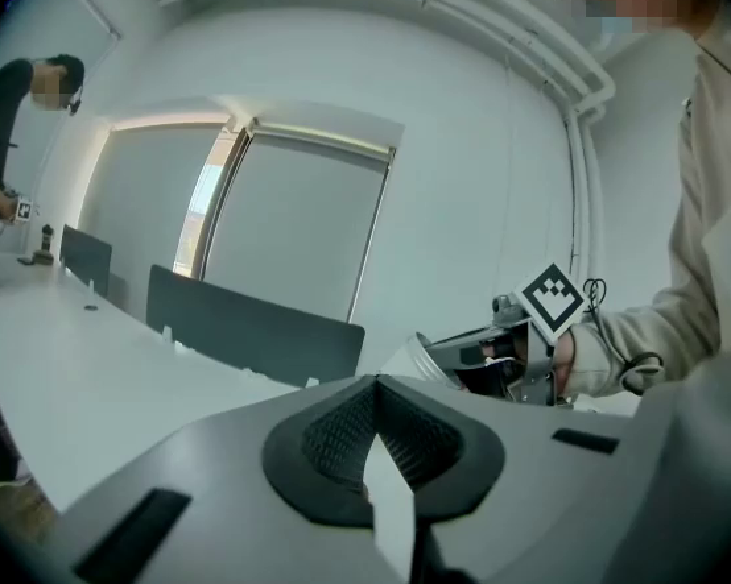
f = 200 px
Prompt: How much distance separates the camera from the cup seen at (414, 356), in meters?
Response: ~0.20 meters

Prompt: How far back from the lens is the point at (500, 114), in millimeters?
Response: ~688 millimeters

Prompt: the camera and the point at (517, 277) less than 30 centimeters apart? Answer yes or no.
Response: no

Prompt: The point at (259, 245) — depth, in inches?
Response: ~31 inches

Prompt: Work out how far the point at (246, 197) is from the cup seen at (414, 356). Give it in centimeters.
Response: ~96 centimeters

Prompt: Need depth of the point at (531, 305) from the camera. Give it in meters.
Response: ~0.17 meters

